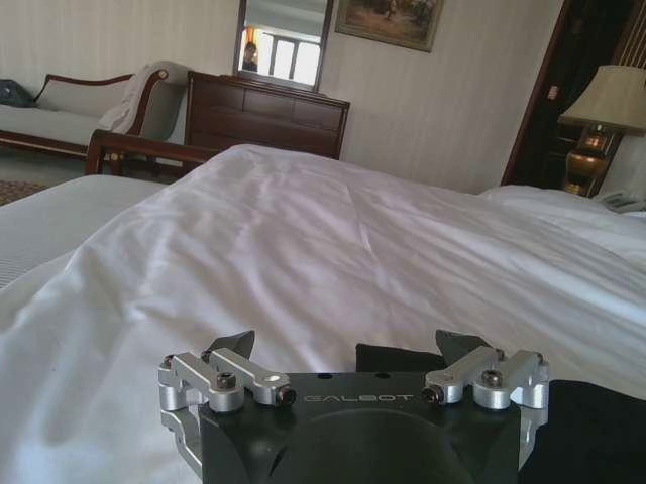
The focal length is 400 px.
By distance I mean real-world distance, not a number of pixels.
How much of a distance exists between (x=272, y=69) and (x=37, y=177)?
1.863 meters

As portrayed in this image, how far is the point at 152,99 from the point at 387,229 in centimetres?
239.0

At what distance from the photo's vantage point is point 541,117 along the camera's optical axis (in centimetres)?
335.8

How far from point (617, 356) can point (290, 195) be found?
658mm

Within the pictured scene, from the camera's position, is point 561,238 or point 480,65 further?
point 480,65

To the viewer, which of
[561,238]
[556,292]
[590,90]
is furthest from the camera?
[590,90]

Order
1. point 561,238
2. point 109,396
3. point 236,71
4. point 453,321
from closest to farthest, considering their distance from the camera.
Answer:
point 109,396
point 453,321
point 561,238
point 236,71

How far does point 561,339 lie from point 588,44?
3.621m

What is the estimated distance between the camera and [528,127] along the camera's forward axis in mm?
3385

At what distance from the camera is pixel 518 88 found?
11.118 feet

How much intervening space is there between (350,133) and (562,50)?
1816 millimetres

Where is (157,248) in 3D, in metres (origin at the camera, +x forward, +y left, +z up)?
(0.503, 0.212, -0.001)

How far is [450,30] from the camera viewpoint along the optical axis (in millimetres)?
3207

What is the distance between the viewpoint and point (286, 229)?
0.686m

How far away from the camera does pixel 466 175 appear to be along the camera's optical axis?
361.7 cm

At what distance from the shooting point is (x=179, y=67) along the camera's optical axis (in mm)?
2648

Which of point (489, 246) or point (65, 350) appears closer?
point (65, 350)

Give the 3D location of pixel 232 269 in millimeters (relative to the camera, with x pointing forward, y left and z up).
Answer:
(487, 113, -27)

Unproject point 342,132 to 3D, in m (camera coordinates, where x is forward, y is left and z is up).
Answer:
(2.988, -0.128, 0.862)

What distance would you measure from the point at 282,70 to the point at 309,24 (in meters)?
0.398

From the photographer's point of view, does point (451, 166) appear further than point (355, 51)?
Yes

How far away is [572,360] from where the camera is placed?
0.482 metres

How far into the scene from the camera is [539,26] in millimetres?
3237
